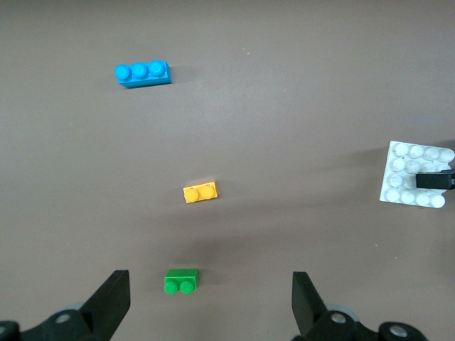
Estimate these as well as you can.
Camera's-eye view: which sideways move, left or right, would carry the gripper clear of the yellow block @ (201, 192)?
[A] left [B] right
[B]
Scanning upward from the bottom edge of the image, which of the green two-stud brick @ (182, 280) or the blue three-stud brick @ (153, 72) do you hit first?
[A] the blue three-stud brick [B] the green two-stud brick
[B]
